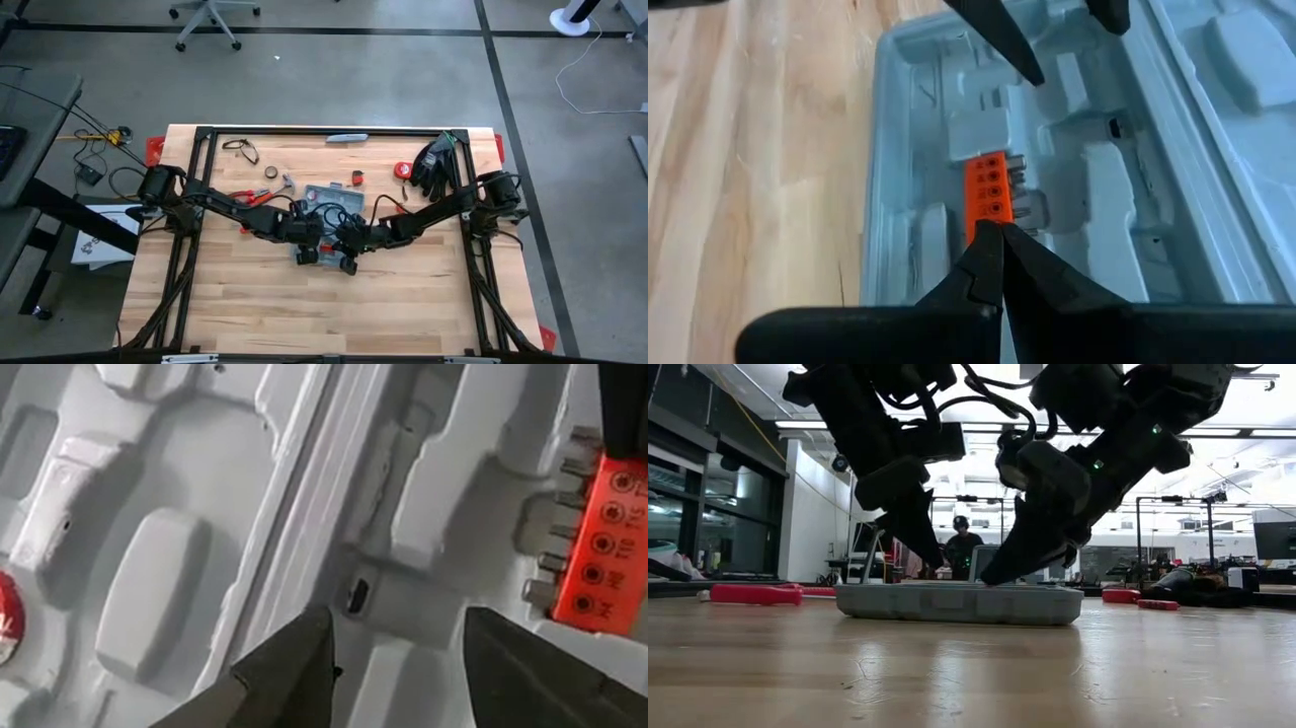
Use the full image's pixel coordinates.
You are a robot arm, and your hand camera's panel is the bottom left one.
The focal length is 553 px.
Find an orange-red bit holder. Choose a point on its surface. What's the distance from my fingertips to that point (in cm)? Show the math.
Where the fingertips would meet: at (398, 633), depth ≈ 11.0 cm
Orange-red bit holder: at (611, 549), depth ≈ 12.4 cm
Forward = object depth − fingertip depth = 12.4 − 11.0 = 1.4 cm
Right of the fingertips ≈ 5.0 cm
Down from the fingertips ≈ -1.6 cm
Straight-line distance = √(forward² + right² + down²) = √(1.4² + 5.0² + (-1.6)²) = 5.4 cm
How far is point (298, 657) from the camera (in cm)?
8.2
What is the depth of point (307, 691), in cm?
7.8
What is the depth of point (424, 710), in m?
0.143
